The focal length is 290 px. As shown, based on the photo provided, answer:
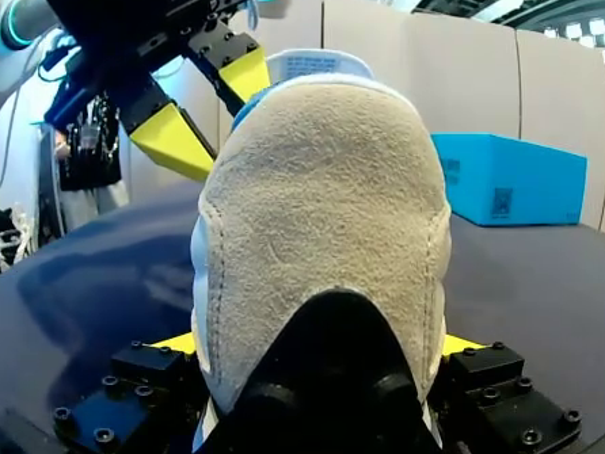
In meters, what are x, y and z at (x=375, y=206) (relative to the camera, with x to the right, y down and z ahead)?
(0.017, -0.005, 0.064)

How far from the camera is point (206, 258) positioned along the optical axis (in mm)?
67

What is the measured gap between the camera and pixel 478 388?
0.195 feet

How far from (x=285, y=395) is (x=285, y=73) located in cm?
15.6

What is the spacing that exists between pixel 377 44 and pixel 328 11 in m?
0.373

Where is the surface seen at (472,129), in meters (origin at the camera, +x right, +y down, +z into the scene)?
(1.139, -0.663, 1.598)

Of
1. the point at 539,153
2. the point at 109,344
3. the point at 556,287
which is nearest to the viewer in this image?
the point at 109,344

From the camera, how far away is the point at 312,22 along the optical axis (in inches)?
55.50

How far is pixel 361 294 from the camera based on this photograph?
60mm

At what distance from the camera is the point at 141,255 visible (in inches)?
10.82

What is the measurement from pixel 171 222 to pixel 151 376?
36.6 centimetres

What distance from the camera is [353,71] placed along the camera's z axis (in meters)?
0.147

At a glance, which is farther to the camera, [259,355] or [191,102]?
[191,102]

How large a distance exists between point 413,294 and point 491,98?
6.893 ft

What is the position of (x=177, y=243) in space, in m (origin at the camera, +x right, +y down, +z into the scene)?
(-0.147, 0.019, 0.311)

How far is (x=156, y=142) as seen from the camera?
0.304 feet

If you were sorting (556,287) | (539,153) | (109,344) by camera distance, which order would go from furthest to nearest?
(539,153), (556,287), (109,344)

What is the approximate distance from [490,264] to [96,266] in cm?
40.9

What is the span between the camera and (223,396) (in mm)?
64

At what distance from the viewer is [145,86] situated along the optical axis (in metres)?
0.101

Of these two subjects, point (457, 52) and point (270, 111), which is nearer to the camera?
point (270, 111)

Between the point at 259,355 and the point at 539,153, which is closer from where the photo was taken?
the point at 259,355

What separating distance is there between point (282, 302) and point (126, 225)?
1.348 feet
